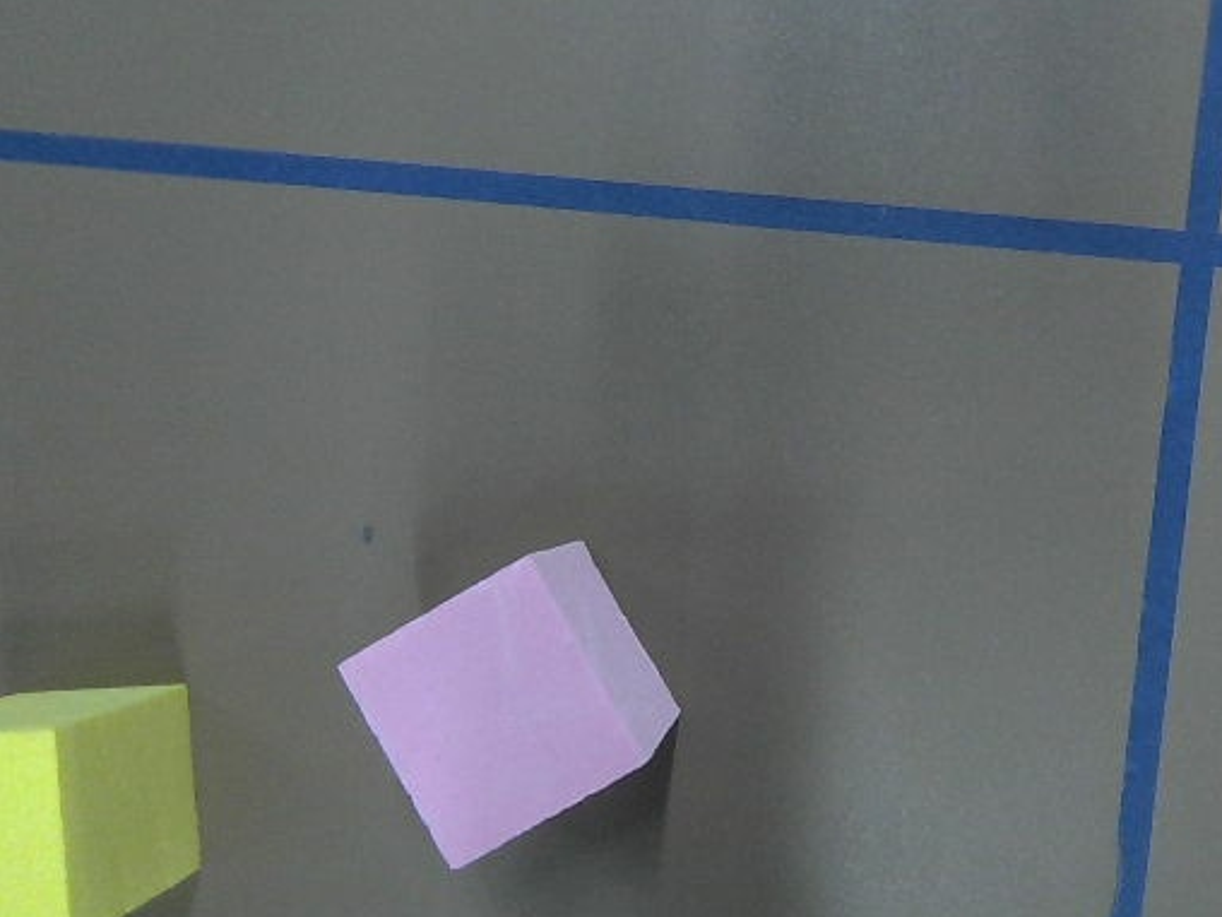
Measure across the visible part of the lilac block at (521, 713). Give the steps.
True size ≈ 6.3 cm
Edge pixels: (455, 597), (573, 804)
Size in pixels = √((573 - 455)² + (804 - 597)²) = 238 px
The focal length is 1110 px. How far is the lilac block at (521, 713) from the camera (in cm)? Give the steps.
Depth = focal length · true size / size in pixels = 1110 · 6.3 / 238 = 29.4 cm
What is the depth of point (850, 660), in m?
0.35
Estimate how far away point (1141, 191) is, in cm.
33.8
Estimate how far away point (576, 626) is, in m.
0.30
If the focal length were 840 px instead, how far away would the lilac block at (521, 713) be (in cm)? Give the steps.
Depth = focal length · true size / size in pixels = 840 · 6.3 / 238 = 22.2 cm
